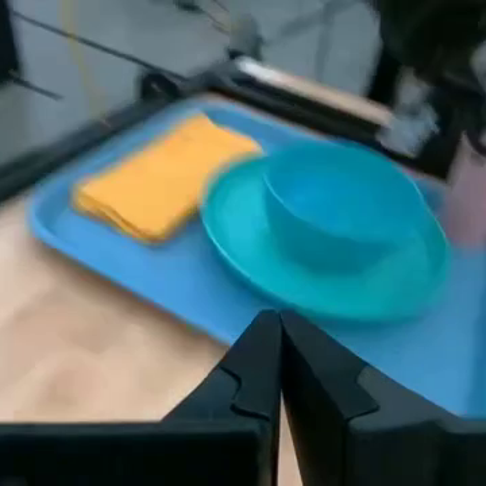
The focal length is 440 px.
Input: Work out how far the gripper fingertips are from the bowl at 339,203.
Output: 36.6 centimetres
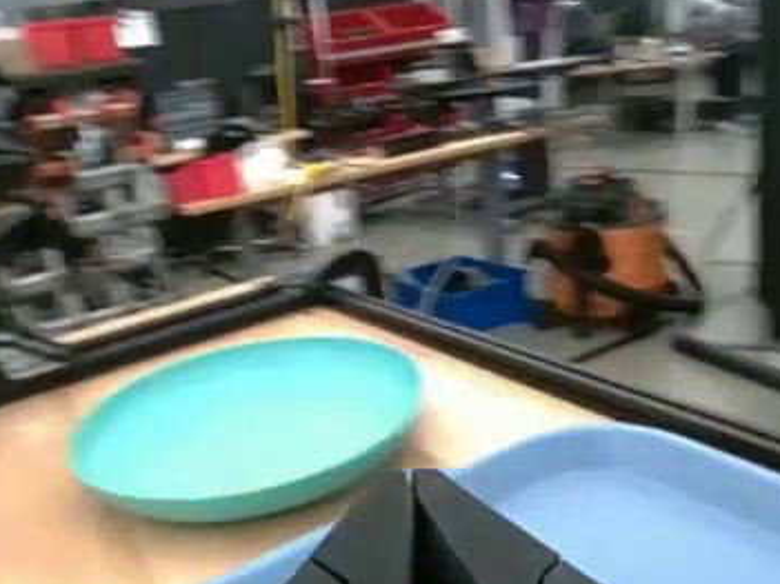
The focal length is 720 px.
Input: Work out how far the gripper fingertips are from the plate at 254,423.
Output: 44.3 centimetres
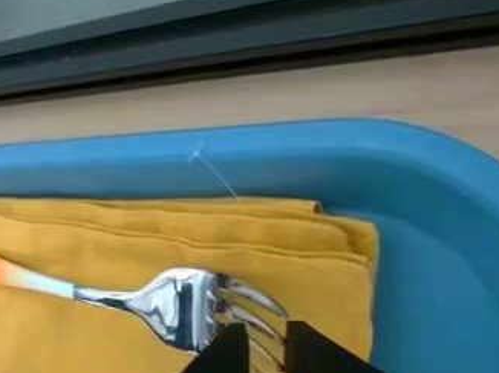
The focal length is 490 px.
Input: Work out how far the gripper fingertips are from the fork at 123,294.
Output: 7.2 centimetres
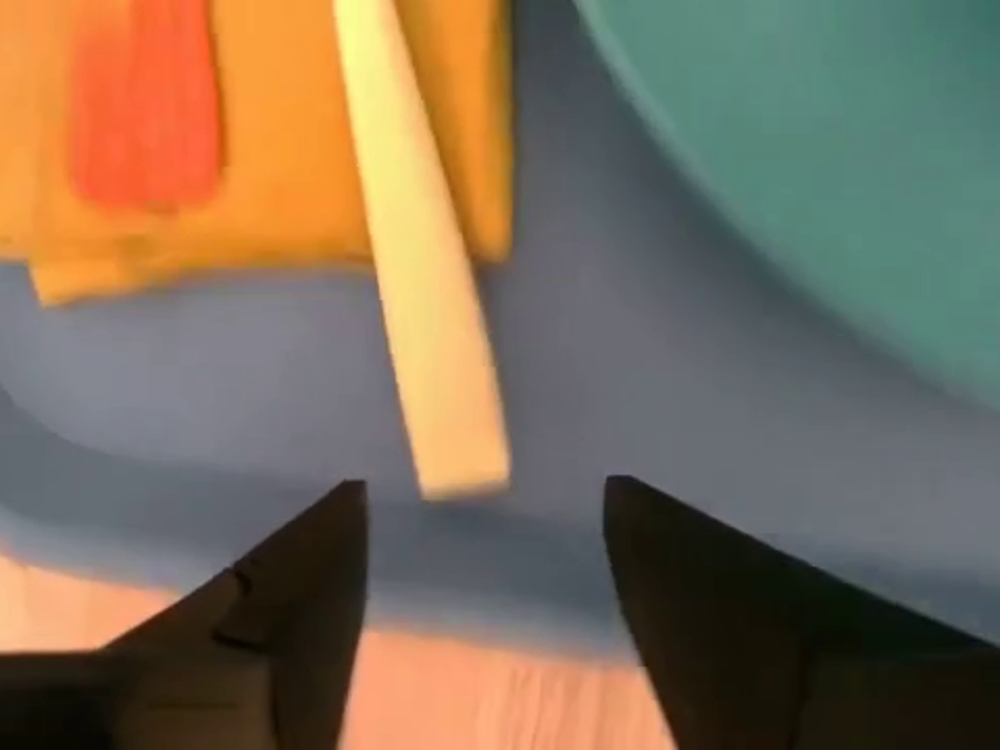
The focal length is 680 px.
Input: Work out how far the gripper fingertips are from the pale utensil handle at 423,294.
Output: 4.1 centimetres
